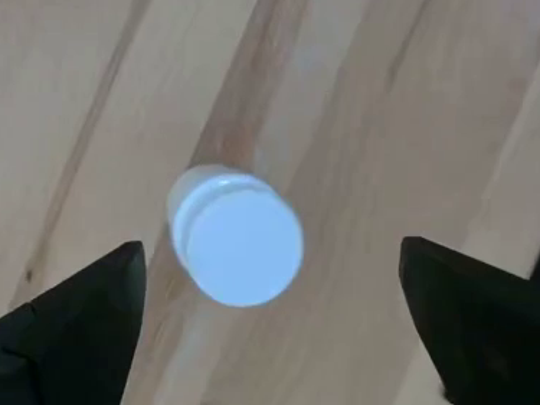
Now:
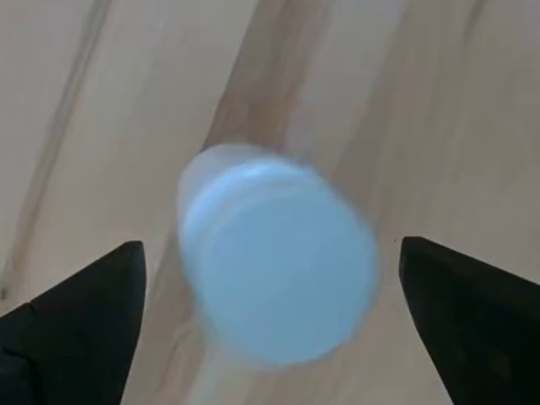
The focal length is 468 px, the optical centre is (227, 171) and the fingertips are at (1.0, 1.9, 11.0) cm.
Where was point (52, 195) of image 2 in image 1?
[72, 198]
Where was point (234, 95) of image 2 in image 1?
[212, 130]
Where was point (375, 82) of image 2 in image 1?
[319, 122]
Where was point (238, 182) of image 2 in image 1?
[213, 189]
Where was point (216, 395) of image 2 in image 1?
[196, 358]
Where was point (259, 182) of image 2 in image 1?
[228, 186]
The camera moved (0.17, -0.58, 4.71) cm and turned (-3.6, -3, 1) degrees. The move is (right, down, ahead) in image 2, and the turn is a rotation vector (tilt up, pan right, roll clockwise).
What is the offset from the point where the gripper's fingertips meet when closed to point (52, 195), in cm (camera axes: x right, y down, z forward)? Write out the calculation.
Match in image 1: (72, 198)
Lens distortion: small
Without the rotation = (72, 198) rotated by (3.6, 3, -1) degrees = (99, 171)
Shift in x = 99 - 52 = 47 px
Pixels from centre = 99 - 227 = -128 px
Depth = (focal length · move right - pixels from centre · move ahead) / shift = (468 · 0.17 - (-128) · 4.71) / 47 = (79.56 - (-602.88)) / 47 = 682.44 / 47 = 14.5 cm
Right of the camera = (x - centre x) · depth / focal length = (52 - 227) · 14.5 / 468 = -5.4 cm
Down from the camera = (y - centre y) · depth / focal length = (195 - 171) · 14.5 / 468 = 0.7 cm
Offset = (right, down, depth) - fingertips = (-5.4, 0.7, 14.5) - (1.0, 1.9, 11.0) = (-6.4, -1.2, 3.5) cm
Is that point where the fingertips would close? no
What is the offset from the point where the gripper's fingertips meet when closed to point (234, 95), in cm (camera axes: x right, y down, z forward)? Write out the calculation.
Match in image 1: (212, 130)
Lens distortion: small
Without the rotation = (212, 130) rotated by (3.6, 3, -1) degrees = (236, 100)
Shift in y = 100 - 95 = 5 px, too small to triangulate
Depth ≈ 15.3 cm
Right of the camera = (x - centre x) · depth / focal length = (234 - 227) · 15.3 / 468 = 0.2 cm
Down from the camera = (y - centre y) · depth / focal length = (95 - 171) · 15.3 / 468 = -2.5 cm
Offset = (right, down, depth) - fingertips = (0.2, -2.5, 15.3) - (1.0, 1.9, 11.0) = (-0.8, -4.4, 4.3) cm
Is that point where the fingertips would close? no
